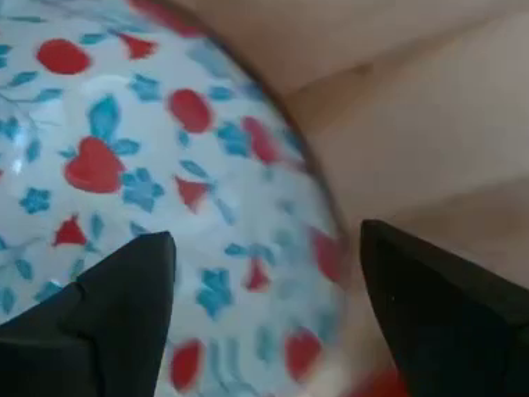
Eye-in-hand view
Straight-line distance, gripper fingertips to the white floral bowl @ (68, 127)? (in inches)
3.2 inches
